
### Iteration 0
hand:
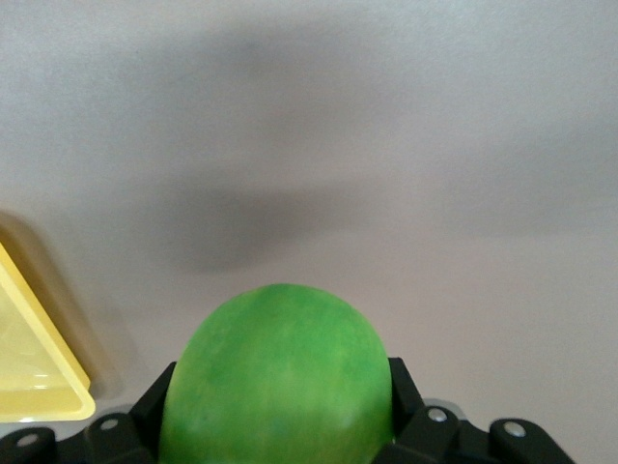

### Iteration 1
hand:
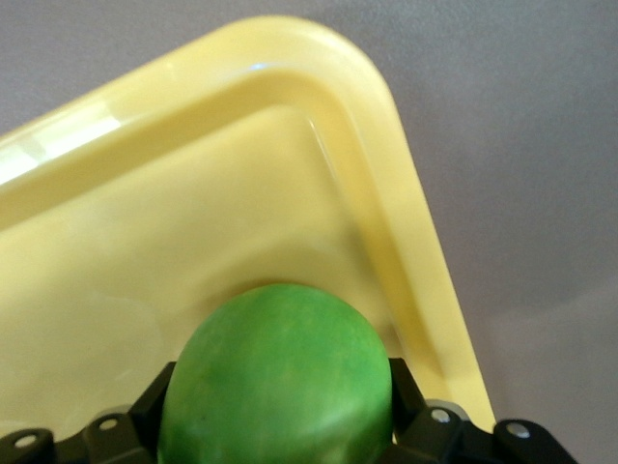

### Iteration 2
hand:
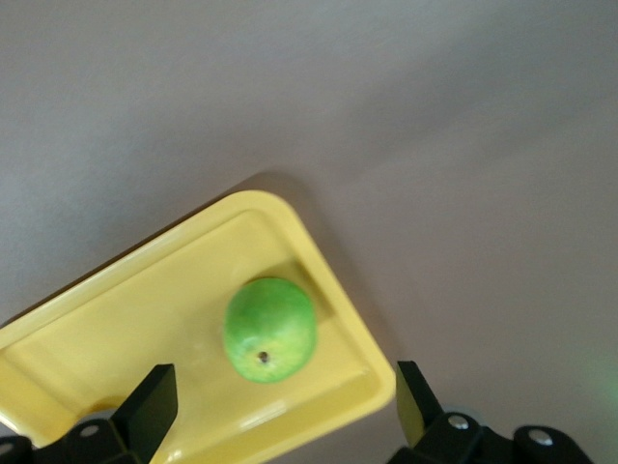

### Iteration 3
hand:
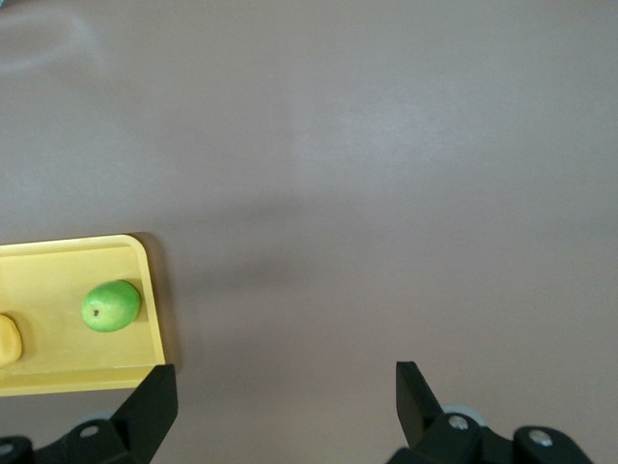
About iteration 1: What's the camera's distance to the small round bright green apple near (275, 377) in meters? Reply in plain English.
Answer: The depth is 0.105 metres.
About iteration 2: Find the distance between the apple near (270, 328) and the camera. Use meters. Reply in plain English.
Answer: It's about 0.279 metres away.
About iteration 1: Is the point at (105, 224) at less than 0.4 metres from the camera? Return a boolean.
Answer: True
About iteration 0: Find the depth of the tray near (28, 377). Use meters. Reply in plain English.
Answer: About 0.449 metres.
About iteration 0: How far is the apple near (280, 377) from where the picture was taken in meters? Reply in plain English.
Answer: Roughly 0.104 metres.
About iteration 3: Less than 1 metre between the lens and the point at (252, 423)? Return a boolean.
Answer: True
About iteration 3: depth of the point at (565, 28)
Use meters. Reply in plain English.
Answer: Maybe 0.528 metres.
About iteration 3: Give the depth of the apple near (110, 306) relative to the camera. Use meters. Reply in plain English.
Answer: I'd estimate 0.567 metres.
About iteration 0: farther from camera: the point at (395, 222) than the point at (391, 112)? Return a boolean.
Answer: True
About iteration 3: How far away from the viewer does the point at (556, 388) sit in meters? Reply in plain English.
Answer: That's 0.628 metres.
